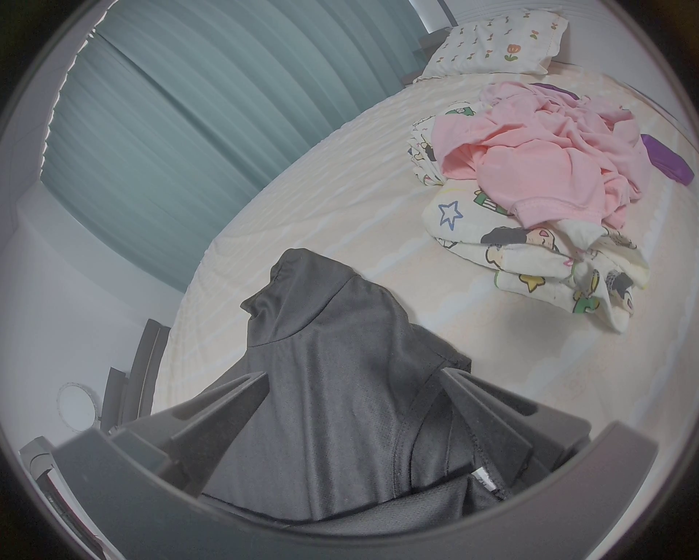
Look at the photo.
From this vantage point, how far off is the spot at (414, 380)?
Somewhere near 0.113 m.
From this vantage point, how far off is the spot at (414, 194)?
Somewhere near 0.224 m.
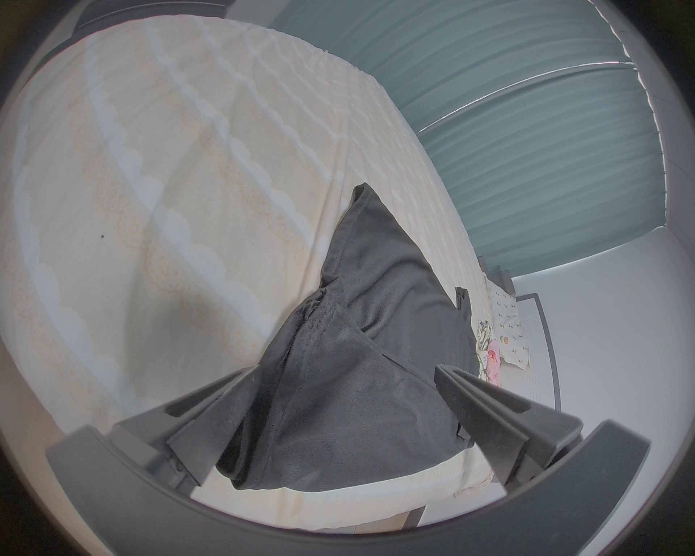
From this vantage point, how far off is the spot at (328, 366)?
Somewhere near 0.124 m.
From this vantage point, how far off is the spot at (248, 235)?
Somewhere near 0.114 m.
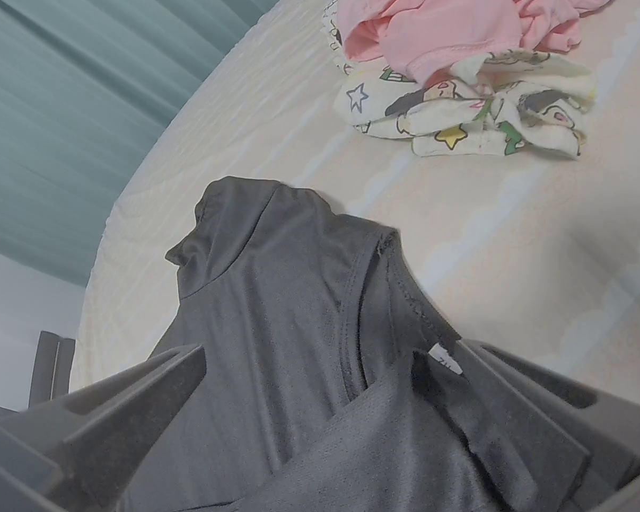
From this vantage point, how far off is the spot at (227, 343)?
Somewhere near 0.236 m.
From this vantage point, how far off is the spot at (369, 275)?
Somewhere near 0.168 m.
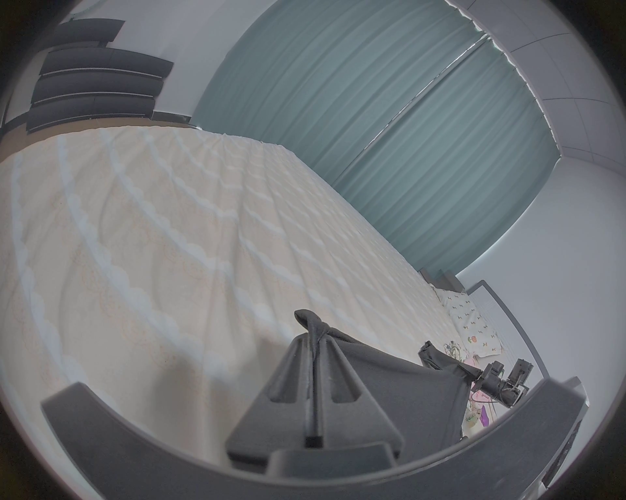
From this vantage point, how far off is the spot at (199, 265)?
Somewhere near 0.155 m.
From this vantage point, how far off is the spot at (206, 210)?
Somewhere near 0.210 m.
